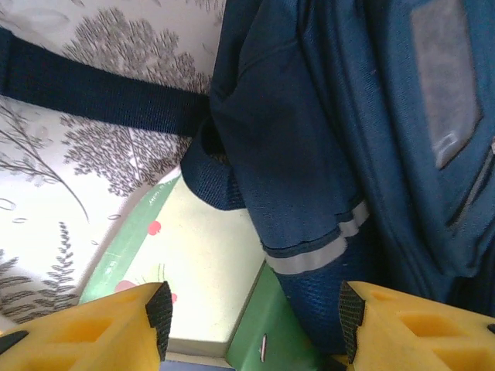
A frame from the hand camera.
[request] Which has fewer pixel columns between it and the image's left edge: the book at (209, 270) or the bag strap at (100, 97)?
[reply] the bag strap
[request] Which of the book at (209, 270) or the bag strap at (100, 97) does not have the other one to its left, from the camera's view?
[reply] the bag strap
